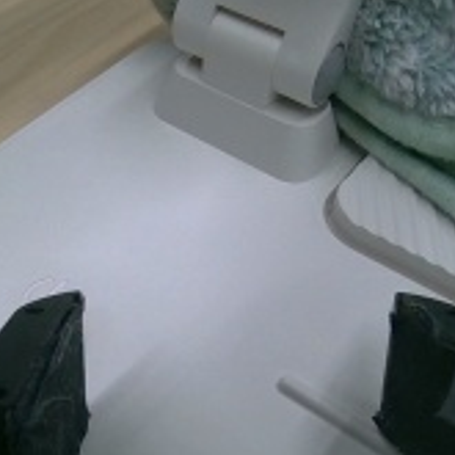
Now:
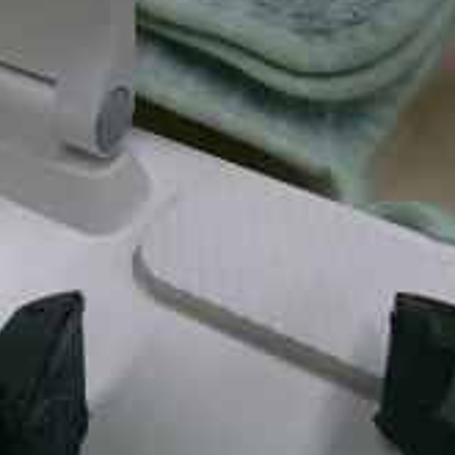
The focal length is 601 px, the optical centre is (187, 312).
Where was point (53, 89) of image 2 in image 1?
[280, 39]
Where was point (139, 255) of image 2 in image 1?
[333, 202]
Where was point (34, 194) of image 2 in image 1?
[233, 139]
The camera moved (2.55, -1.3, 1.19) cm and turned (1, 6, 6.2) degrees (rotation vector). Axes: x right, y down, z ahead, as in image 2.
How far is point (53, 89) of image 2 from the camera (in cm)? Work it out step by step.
In image 1: (280, 39)
Lens distortion: small
With the camera's turn undone = (280, 39) rotated by (-1, -6, -6.2) degrees = (187, 49)
Disparity in x = 187 - 53 = 134 px
Pixels from centre = 187 - 187 = 0 px
Depth = (focal length * move right - pixels from centre * move ahead) / disparity = (601 * 2.55 - 0 * 1.19) / 134 = (1532.55 - 0) / 134 = 1532.55 / 134 = 11.4 cm
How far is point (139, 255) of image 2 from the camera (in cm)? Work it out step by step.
In image 1: (333, 202)
Lens distortion: small
With the camera's turn undone = (333, 202) rotated by (-1, -6, -6.2) degrees = (256, 203)
Disparity in x = 256 - 139 = 117 px
Pixels from centre = 256 - 187 = 69 px
Depth = (focal length * move right - pixels from centre * move ahead) / disparity = (601 * 2.55 - 69 * 1.19) / 117 = (1532.55 - 82.11) / 117 = 1450.44 / 117 = 12.4 cm
